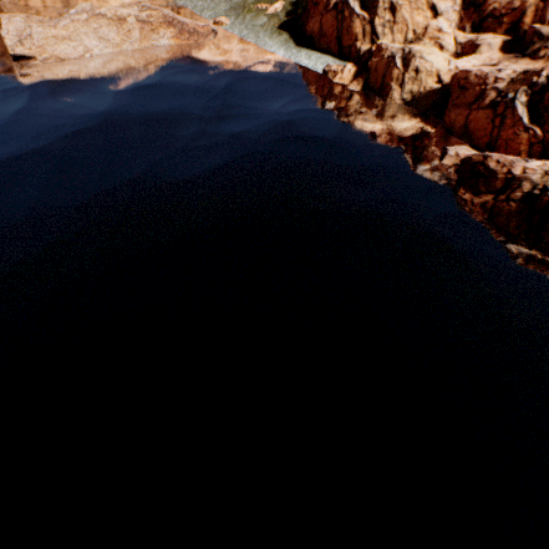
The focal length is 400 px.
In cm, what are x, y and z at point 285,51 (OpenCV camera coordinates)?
(68, -1418, 2415)

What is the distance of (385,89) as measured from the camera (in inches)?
773

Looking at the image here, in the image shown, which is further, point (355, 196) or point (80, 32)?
point (80, 32)

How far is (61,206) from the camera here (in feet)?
40.7

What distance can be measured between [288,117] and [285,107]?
1.14 metres

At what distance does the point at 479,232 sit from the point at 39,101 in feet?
63.5

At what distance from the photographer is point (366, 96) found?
20.1 metres

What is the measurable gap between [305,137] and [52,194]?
10.0 m

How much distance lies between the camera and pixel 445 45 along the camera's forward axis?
797 inches

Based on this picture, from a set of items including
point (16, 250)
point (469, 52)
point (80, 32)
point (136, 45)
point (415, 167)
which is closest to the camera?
point (16, 250)

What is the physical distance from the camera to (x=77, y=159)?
1432 cm

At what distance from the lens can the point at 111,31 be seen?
22.5m

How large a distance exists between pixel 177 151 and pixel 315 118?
22.1 feet

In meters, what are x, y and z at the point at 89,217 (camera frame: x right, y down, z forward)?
(-5.84, -1.85, 12.10)

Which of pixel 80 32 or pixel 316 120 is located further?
pixel 80 32

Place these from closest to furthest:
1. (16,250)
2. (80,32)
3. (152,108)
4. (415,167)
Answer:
(16,250)
(415,167)
(152,108)
(80,32)

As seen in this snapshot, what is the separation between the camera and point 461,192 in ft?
46.9

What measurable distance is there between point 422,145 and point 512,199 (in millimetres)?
5046

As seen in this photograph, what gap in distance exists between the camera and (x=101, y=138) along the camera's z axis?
15.5 metres

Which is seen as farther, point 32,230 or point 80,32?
point 80,32

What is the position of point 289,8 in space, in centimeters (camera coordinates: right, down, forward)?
(104, -1923, 2719)

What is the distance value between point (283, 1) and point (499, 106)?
20078 millimetres

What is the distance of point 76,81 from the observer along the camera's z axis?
19.4 m
